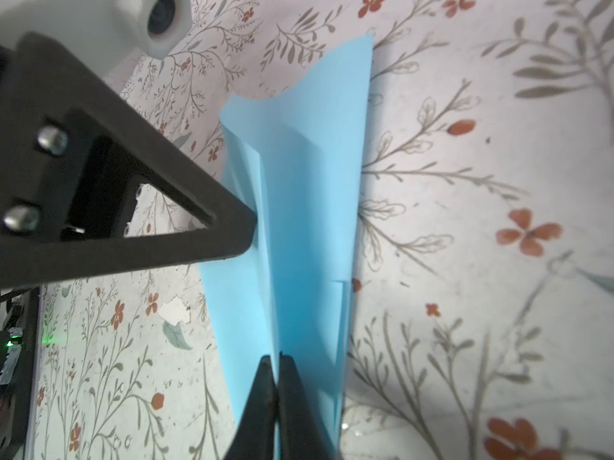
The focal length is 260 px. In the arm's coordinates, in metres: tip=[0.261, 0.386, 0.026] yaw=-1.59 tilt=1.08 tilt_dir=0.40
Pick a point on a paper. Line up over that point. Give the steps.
Paper: pixel (278, 293)
Going straight down, the gripper lands at: (287, 370)
Offset right in the image ≈ 0.002 m
Offset up in the image ≈ 0.026 m
Image right, in the arm's axes = (cos(yaw), sin(yaw)) = (cos(-1.59), sin(-1.59)) = (-0.019, -1.000)
Image up, in the arm's axes = (-sin(yaw), cos(yaw)) = (1.000, -0.019)
Move = offset right · image right + offset up · image up = 0.002 · (-0.019, -1.000) + 0.026 · (1.000, -0.019) = (0.026, -0.002) m
Goal = tip + move = (0.261, 0.386) + (0.026, -0.002) = (0.287, 0.384) m
Distance to move = √(0.026² + (-0.002)²) = 0.026 m
Lined up already (within 0.02 m)? 0.026 ≥ 0.02, so no
